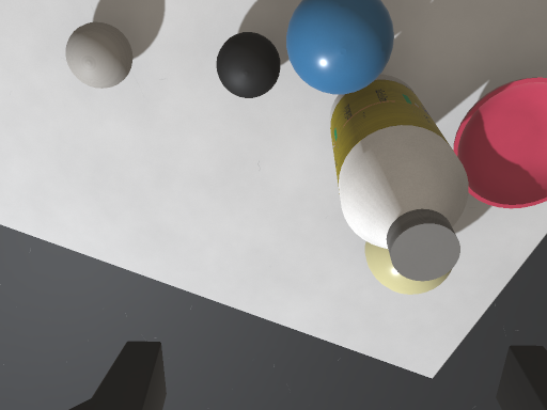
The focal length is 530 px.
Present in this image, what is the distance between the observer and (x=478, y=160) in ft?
1.297

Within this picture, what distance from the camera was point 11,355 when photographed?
1.359m

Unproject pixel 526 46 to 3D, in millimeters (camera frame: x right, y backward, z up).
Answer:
(172, -361, 108)

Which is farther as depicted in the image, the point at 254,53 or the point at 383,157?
the point at 254,53

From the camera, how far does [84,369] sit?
137.2 cm

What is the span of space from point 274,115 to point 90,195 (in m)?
0.165

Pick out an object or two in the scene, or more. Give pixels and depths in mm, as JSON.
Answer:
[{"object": "bowl", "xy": [506, 144], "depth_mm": 390}, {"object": "ball", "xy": [340, 43], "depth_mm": 301}, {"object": "bottle", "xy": [399, 177], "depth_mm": 253}]

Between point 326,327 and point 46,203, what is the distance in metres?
0.265

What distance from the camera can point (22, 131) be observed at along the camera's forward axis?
0.408 meters

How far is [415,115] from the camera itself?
297mm

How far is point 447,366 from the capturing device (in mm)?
1310

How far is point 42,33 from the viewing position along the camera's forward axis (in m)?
0.372

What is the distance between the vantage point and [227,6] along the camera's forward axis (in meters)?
0.358

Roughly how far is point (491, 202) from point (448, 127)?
6.3 cm

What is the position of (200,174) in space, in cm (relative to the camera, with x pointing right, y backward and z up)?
(-5.8, -41.8, 2.4)

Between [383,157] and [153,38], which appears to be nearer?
[383,157]

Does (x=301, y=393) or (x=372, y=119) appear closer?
(x=372, y=119)

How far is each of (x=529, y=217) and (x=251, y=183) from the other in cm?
22.2
